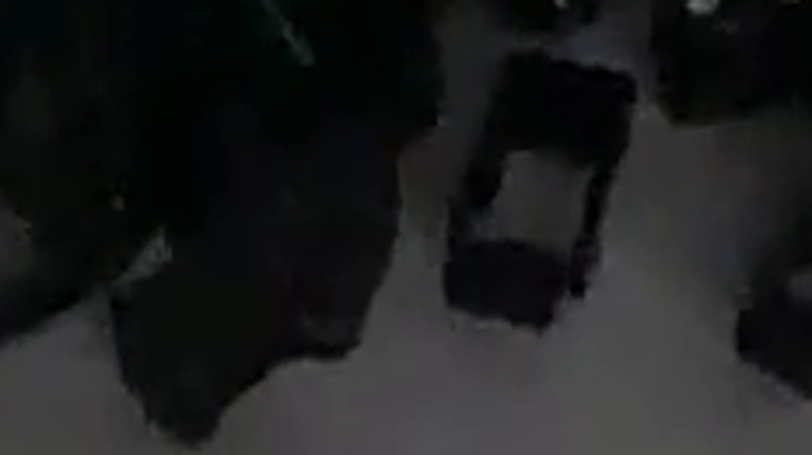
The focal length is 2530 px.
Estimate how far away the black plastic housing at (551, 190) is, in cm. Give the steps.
Endpoints: (571, 57), (500, 325)
Actual span ~ 4.3 cm
Span in the image = sqrt((571 - 500)**2 + (325 - 57)**2) = 277 px
Depth = focal length * actual span / span in the image = 2530 * 4.3 / 277 = 39.3 cm
